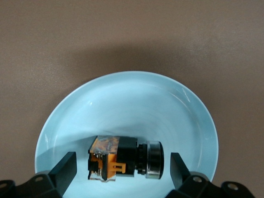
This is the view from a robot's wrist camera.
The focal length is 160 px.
Find out if the orange switch at x=123, y=159 is farther than 9 cm from the camera -> yes
What distance separates the orange switch at x=123, y=159 from the shallow pale-blue round plate at x=123, y=95? -> 6.0 cm
Along the viewing direction, how far away is the point at x=85, y=112? -> 15.7 cm
What distance separates the shallow pale-blue round plate at x=123, y=95 from the camera? -> 15.9 cm
